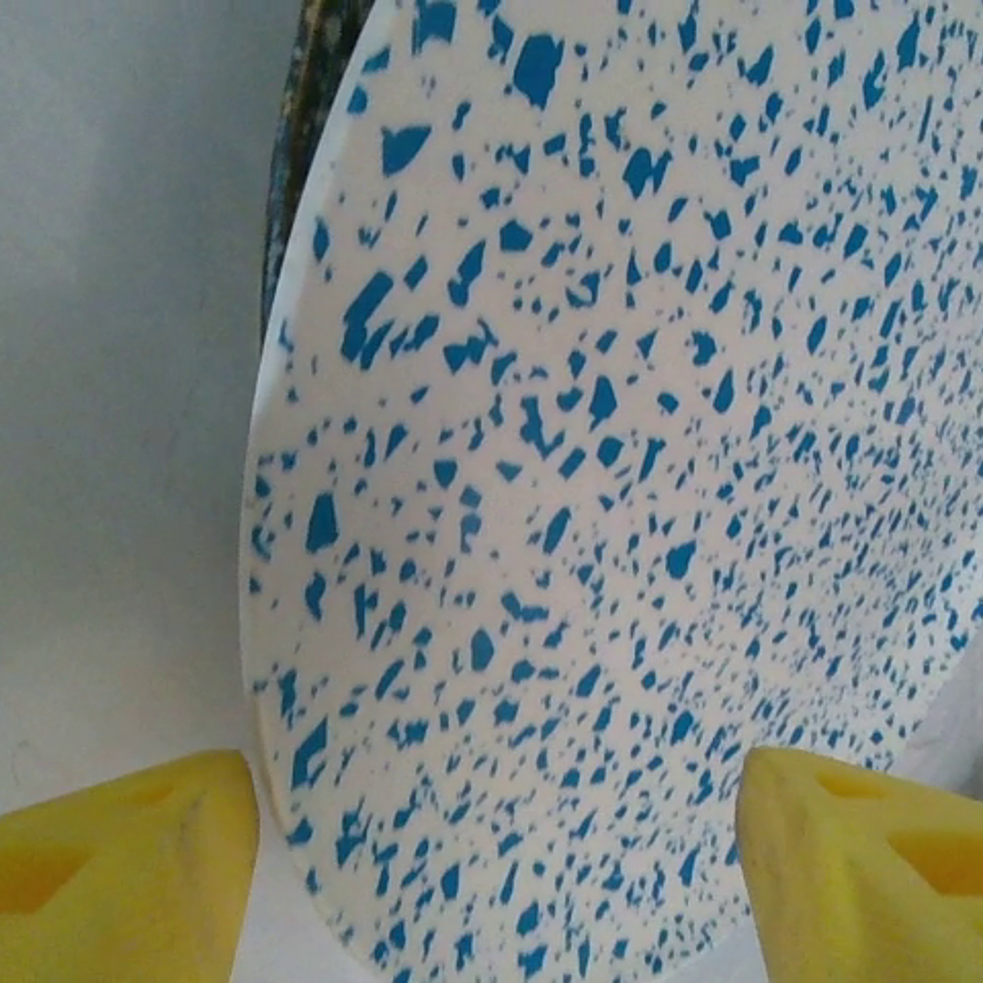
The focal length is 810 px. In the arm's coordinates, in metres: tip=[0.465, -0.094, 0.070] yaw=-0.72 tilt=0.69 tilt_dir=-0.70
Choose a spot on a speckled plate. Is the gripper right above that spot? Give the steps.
Speckled plate: at (697, 318)
Where the gripper would land: (395, 700)
Gap right in the image: about 0.059 m
Gap up in the image: about 0.041 m
Image right, in the arm's axes = (cos(yaw), sin(yaw)) = (cos(-0.72), sin(-0.72)) = (0.752, -0.659)
Image up, in the arm's axes = (-sin(yaw), cos(yaw)) = (0.659, 0.752)
Move = gap right * image right + gap up * image up = 0.059 * (0.752, -0.659) + 0.041 * (0.659, 0.752) = (0.071, -0.008) m
New position = tip + move = (0.465, -0.094) + (0.071, -0.008) = (0.536, -0.102) m
Distance to move = sqrt(0.071^2 + (-0.008)^2) = 0.071 m
Lined up (within 0.02 m)? 0.071 >= 0.02, so no
